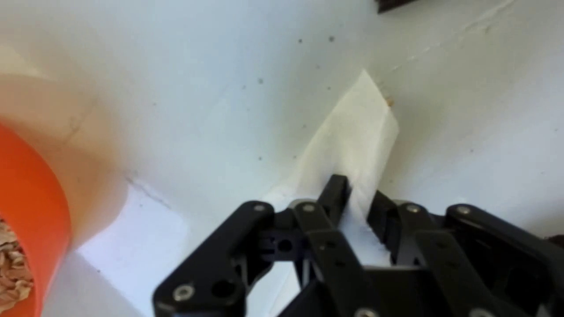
Prompt: Give me the direct distance from point (19, 182) to the thin white paper sheet near (353, 132).
(a) 8 inches
(b) 5 inches
Response: b

Prompt: Report the depth value at the thin white paper sheet near (353, 132).
(a) 6 inches
(b) 9 inches
(c) 17 inches
(d) 12 inches
Response: a

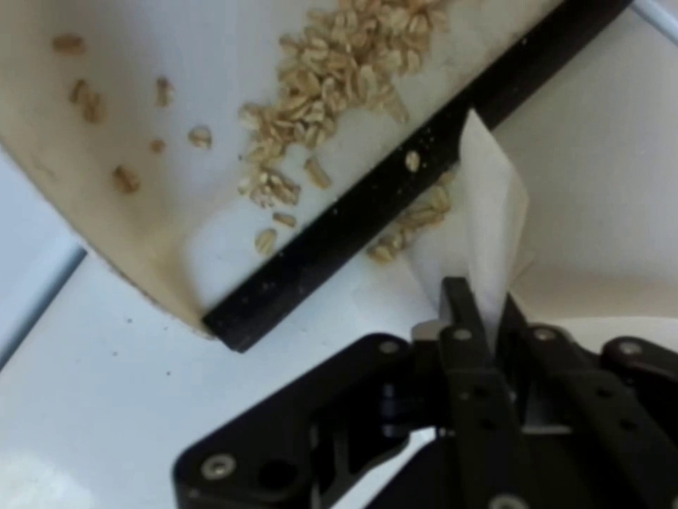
Prompt: Give me the direct distance from the folded white sheet near (496, 206) to point (30, 243).
(a) 6 inches
(b) 10 inches
Response: a

Prompt: Report the depth value at point (573, 427).
(a) 4 inches
(b) 7 inches
Response: a

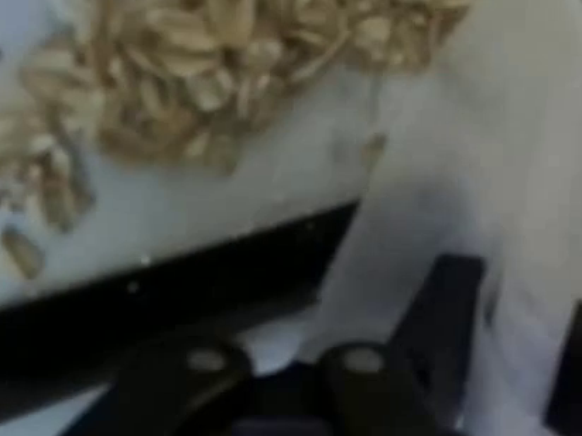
Prompt: Give me the direct distance from point (187, 199) to point (38, 68). Round it.
Response: 1 inch

Prompt: Report the depth value at point (184, 85).
(a) 4 inches
(b) 2 inches
(c) 5 inches
(d) 3 inches
Response: c

